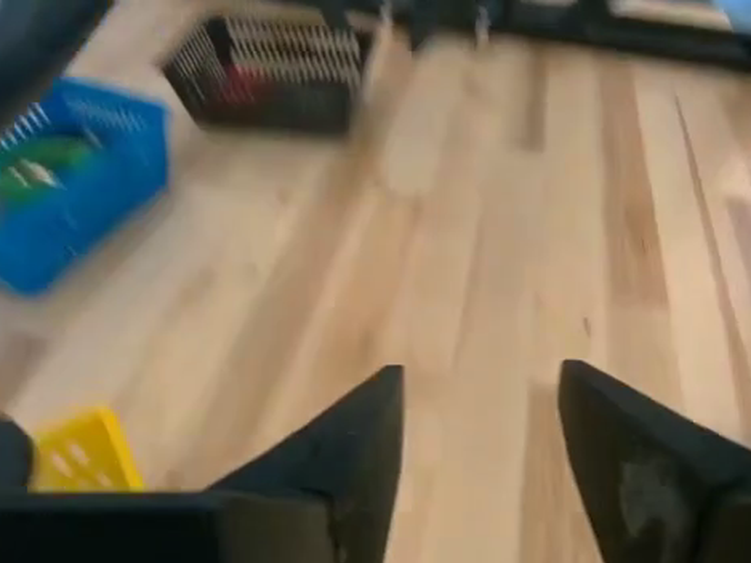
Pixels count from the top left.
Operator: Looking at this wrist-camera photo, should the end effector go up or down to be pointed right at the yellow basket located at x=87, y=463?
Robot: down
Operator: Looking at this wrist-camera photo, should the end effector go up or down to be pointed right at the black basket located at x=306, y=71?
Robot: up
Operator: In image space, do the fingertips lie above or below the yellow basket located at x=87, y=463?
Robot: above
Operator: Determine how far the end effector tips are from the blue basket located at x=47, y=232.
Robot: 0.301 m
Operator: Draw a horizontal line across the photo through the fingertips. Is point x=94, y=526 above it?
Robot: no
